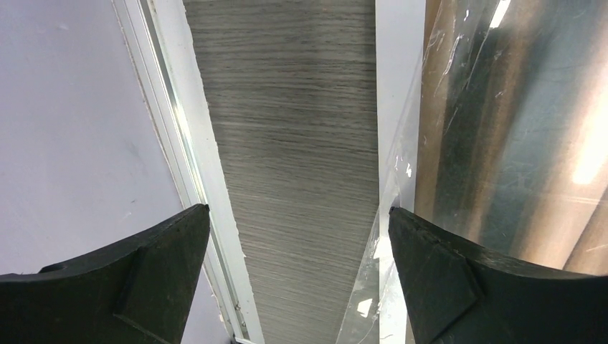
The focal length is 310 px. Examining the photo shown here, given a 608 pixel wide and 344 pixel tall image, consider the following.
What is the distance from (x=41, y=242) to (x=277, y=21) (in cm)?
18.2

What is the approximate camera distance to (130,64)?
217 mm

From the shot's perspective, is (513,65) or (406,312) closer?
(513,65)

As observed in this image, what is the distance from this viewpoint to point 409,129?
12.7cm

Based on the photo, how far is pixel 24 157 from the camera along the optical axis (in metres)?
0.162

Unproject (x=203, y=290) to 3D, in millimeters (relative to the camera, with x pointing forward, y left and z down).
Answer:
(338, 110, 128)

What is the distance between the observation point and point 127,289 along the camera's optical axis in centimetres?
8.0

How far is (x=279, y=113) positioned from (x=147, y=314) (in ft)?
0.315

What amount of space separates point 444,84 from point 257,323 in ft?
0.842

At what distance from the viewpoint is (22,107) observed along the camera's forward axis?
0.518 ft

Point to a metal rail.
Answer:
[168,122]

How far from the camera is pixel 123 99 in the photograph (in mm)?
216

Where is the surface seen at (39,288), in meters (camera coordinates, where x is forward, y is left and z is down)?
(0.054, 0.046, 0.020)

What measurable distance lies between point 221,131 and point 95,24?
0.112 m

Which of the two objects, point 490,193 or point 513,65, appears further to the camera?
point 490,193

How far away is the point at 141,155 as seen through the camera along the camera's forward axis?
23.8cm

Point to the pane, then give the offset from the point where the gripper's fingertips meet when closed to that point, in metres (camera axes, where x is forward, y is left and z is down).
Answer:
[502, 108], offset (-0.038, -0.074, -0.041)

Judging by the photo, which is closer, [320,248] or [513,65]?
[513,65]

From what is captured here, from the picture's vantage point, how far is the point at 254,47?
0.132 metres
